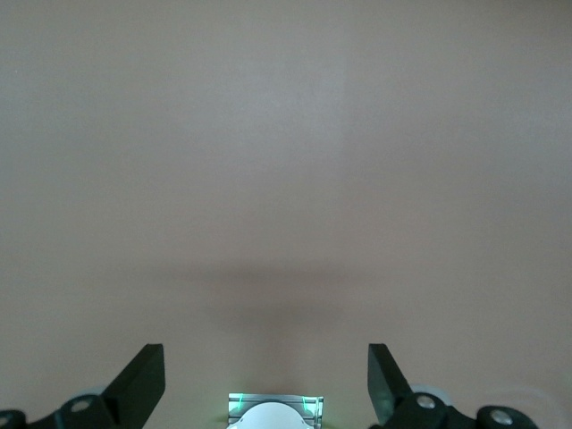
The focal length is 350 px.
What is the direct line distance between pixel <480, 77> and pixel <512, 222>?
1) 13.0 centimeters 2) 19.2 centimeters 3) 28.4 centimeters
3
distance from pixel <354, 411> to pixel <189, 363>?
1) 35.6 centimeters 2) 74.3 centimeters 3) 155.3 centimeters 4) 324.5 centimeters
1
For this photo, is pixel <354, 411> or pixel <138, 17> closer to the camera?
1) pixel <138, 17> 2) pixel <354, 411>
1
